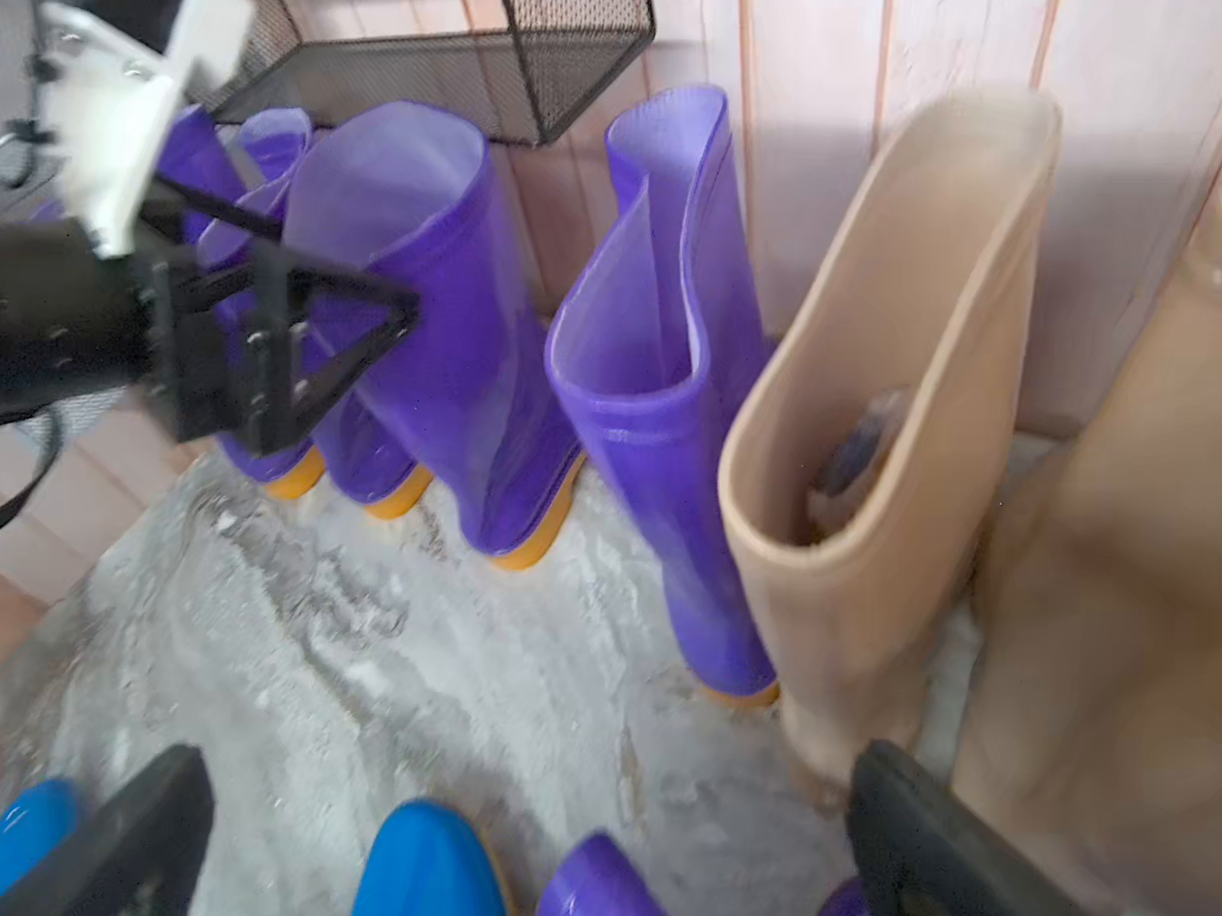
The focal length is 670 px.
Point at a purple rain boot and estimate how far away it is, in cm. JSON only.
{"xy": [403, 157], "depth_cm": 33.1}
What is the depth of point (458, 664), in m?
0.45
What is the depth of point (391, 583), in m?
0.51
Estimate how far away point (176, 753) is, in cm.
9.4
